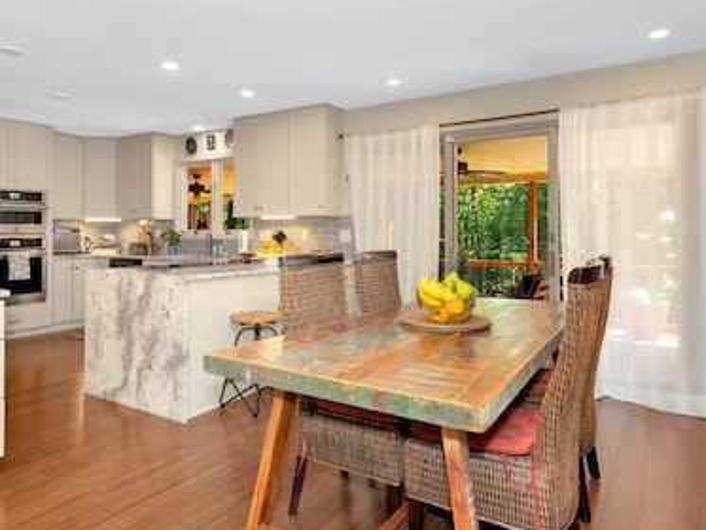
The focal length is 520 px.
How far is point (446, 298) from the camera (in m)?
2.127
